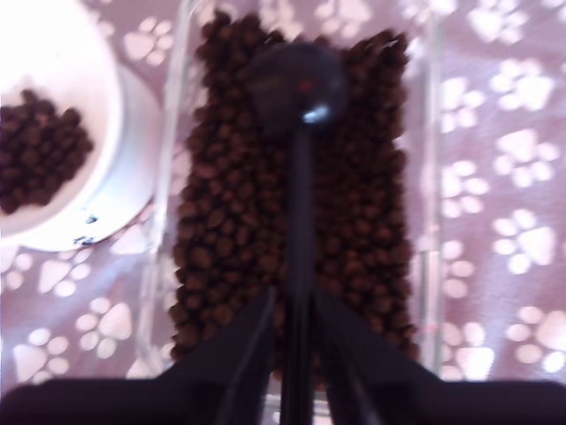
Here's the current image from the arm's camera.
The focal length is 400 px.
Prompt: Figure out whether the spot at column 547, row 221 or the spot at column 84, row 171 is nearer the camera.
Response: The spot at column 84, row 171 is closer to the camera.

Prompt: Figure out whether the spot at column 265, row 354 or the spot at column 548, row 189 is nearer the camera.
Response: The spot at column 265, row 354 is closer to the camera.

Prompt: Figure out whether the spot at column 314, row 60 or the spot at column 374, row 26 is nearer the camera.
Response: The spot at column 314, row 60 is closer to the camera.

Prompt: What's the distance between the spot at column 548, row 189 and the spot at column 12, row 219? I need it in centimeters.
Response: Looks like 27.2 centimeters.

